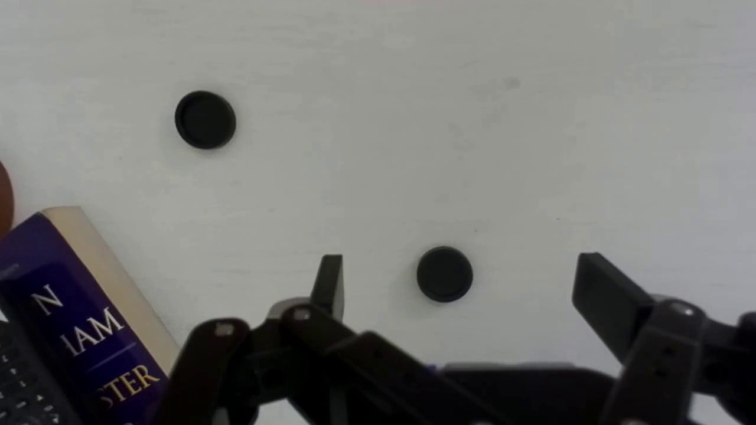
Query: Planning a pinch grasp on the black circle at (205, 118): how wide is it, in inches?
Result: 1.3in.
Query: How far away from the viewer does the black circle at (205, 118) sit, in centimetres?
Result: 23.9cm.
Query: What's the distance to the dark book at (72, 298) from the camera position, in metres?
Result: 0.231m.
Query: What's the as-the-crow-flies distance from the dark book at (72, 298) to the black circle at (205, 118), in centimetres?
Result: 11.9cm.
